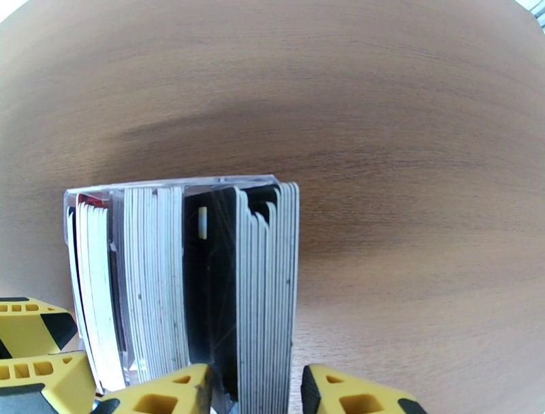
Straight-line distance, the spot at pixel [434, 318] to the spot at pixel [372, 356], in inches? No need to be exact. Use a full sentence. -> The estimated distance from the spot at pixel [372, 356] to the spot at pixel [434, 318] is 2 inches.
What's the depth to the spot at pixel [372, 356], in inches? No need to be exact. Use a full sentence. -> The z-distance from the camera to the spot at pixel [372, 356] is 6 inches.
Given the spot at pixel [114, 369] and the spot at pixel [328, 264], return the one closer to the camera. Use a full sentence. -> Measured from the camera, the closer of the spot at pixel [114, 369] and the spot at pixel [328, 264] is the spot at pixel [114, 369].
